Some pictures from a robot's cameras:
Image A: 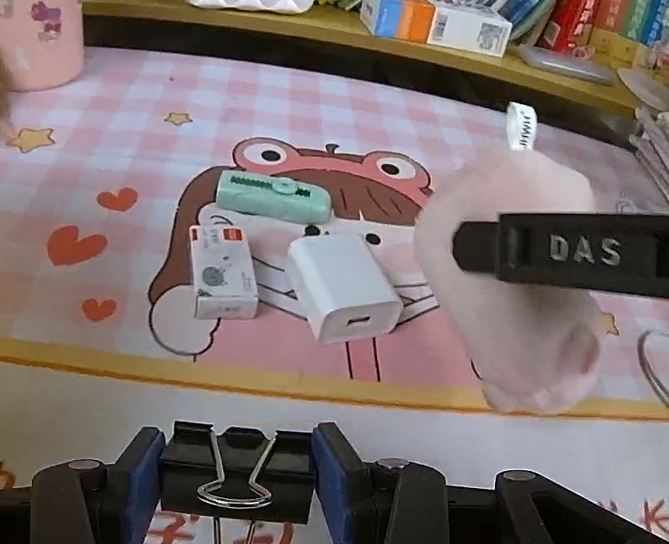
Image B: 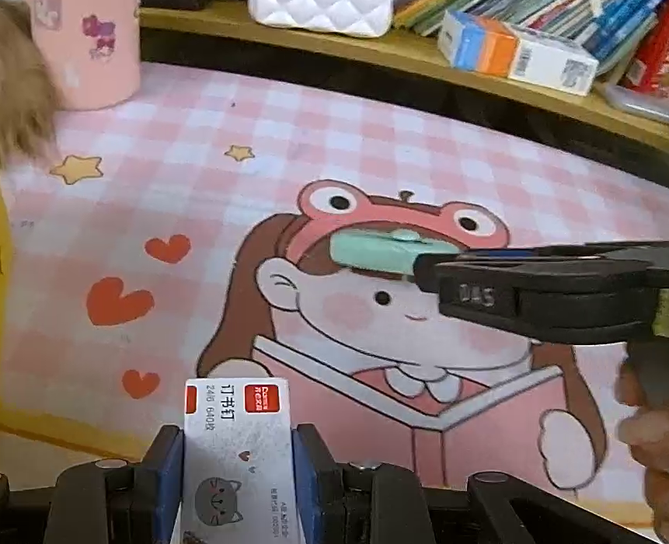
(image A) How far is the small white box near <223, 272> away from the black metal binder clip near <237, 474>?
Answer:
roughly 16.8 cm
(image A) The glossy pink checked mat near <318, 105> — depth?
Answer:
About 47.5 cm from the camera.
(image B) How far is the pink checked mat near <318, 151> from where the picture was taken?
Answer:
It's 41.0 cm away.
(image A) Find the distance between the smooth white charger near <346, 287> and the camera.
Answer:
Around 27.9 cm.
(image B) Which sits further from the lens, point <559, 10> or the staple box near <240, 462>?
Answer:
The farther one is point <559, 10>.
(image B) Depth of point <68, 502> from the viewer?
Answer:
Depth: 7.8 cm.
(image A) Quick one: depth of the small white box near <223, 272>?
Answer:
28.3 cm.
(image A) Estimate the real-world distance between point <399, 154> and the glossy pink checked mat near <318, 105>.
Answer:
Just about 8.7 cm.
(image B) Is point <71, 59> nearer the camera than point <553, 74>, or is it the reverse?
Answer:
Pretty sure it's point <71, 59>.
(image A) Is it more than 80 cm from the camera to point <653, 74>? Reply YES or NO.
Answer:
NO.
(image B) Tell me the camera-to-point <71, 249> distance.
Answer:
Somewhere near 29.3 cm.
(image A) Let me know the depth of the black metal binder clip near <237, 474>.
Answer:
12.4 cm or so.
